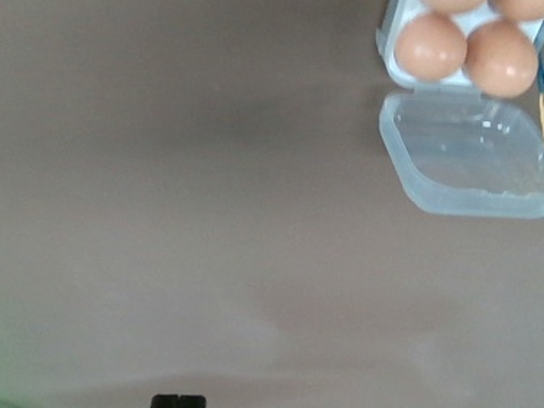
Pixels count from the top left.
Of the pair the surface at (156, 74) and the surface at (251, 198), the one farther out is the surface at (251, 198).
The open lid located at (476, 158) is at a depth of 39.8 centimeters.
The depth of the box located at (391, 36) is 38.1 centimeters.
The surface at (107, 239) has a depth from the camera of 48.6 centimeters.
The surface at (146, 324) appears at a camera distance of 55.9 centimeters.
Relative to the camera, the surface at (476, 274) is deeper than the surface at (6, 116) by 16.7 centimeters.
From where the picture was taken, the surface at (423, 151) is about 38.8 centimeters away.
